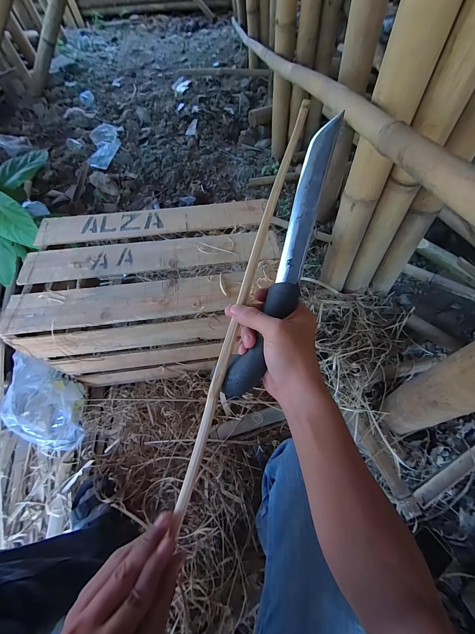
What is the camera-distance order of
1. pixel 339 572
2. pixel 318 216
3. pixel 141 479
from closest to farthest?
pixel 339 572 → pixel 141 479 → pixel 318 216

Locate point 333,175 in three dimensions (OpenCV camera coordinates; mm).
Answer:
(384, -566, 1034)

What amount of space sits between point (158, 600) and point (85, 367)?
0.566 meters

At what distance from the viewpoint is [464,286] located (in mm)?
808

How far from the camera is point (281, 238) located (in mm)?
1137

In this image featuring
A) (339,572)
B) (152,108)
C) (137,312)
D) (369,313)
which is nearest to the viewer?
(339,572)

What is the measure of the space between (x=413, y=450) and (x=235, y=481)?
1.533ft

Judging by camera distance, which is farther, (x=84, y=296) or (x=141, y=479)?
(x=141, y=479)

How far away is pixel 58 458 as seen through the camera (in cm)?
68.9

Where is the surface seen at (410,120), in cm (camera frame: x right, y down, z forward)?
(33.4, -37.8, 49.8)

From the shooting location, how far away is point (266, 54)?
1104 mm

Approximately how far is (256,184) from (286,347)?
1284mm

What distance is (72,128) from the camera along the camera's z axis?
158.5 centimetres

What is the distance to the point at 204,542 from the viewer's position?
0.596 m

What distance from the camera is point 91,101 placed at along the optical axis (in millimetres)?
1800

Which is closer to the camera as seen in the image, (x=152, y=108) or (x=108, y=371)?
(x=108, y=371)

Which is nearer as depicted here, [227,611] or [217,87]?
[227,611]

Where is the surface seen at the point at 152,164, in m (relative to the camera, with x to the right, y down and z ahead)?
(-0.466, -0.838, 1.418)

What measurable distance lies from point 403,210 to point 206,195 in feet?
3.095

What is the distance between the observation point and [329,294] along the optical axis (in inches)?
34.53

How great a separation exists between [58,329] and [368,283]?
90.5cm

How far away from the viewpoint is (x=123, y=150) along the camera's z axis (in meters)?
1.494

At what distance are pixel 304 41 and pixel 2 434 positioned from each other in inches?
66.93
